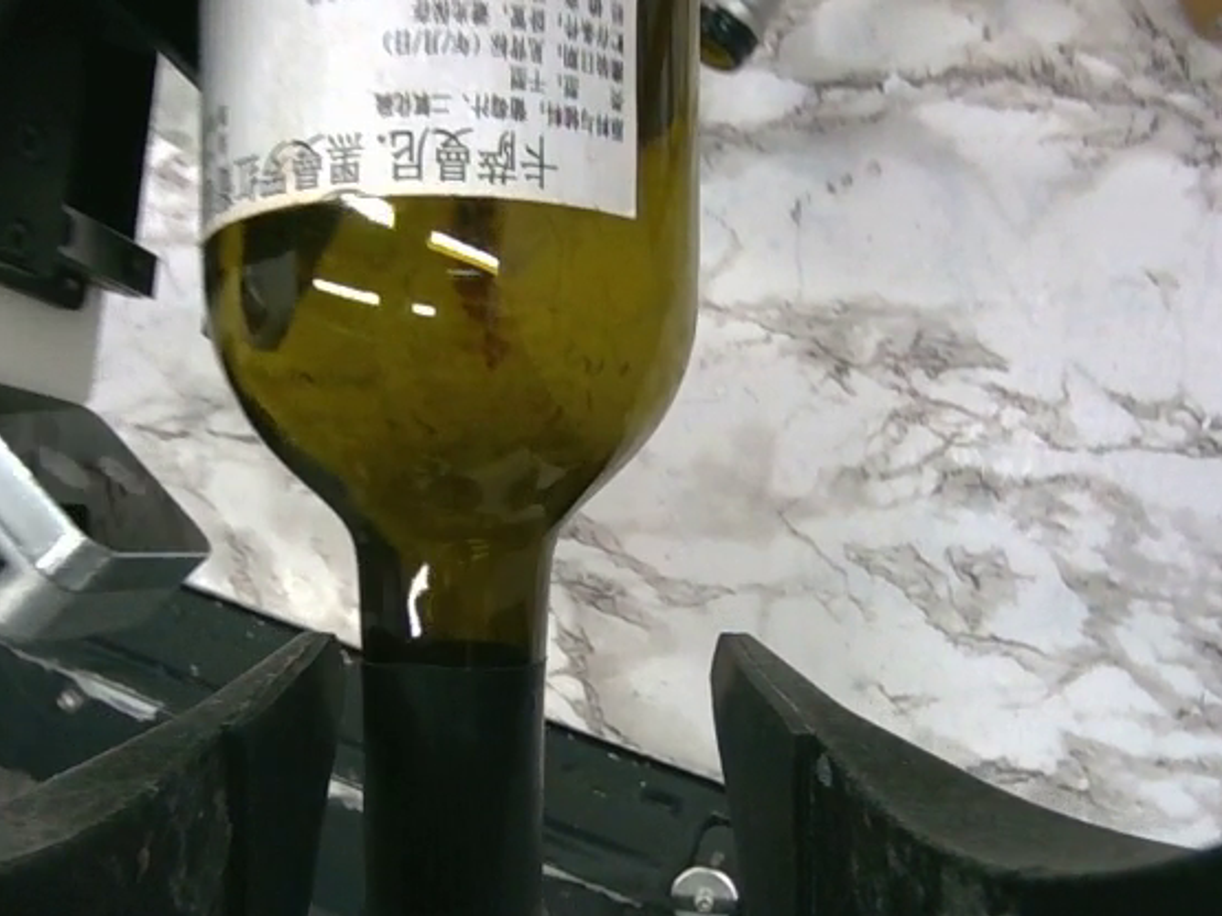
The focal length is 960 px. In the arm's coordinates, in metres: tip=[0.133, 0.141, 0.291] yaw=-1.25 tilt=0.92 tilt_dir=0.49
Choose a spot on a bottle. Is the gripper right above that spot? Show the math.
Bottle: pixel (452, 208)
Spot straight below the gripper: (531, 655)
Gap right in the image ≈ 0.002 m
Gap up in the image ≈ 0.055 m
Image right, in the arm's axes = (cos(yaw), sin(yaw)) = (cos(-1.25), sin(-1.25)) = (0.315, -0.949)
Image up, in the arm's axes = (-sin(yaw), cos(yaw)) = (0.949, 0.315)
Move = gap right * image right + gap up * image up = 0.002 * (0.315, -0.949) + 0.055 * (0.949, 0.315) = (0.053, 0.015) m
Target = tip + move = (0.133, 0.141) + (0.053, 0.015) = (0.186, 0.156) m
Distance to move = sqrt(0.053^2 + 0.015^2) = 0.055 m
Lined up (within 0.02 m)? 0.055 >= 0.02, so no
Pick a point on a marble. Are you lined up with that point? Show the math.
Marble: pixel (1062, 472)
Spot straight below the gripper: (531, 655)
Gap right in the image ≈ 0.150 m
Gap up in the image ≈ 0.049 m
Image right, in the arm's axes = (cos(yaw), sin(yaw)) = (cos(-1.25), sin(-1.25)) = (0.315, -0.949)
Image up, in the arm's axes = (-sin(yaw), cos(yaw)) = (0.949, 0.315)
Move = gap right * image right + gap up * image up = 0.150 * (0.315, -0.949) + 0.049 * (0.949, 0.315) = (0.094, -0.127) m
Target = tip + move = (0.133, 0.141) + (0.094, -0.127) = (0.227, 0.014) m
Distance to move = sqrt(0.094^2 + (-0.127)^2) = 0.158 m
Lined up (within 0.02 m)? 0.158 >= 0.02, so no
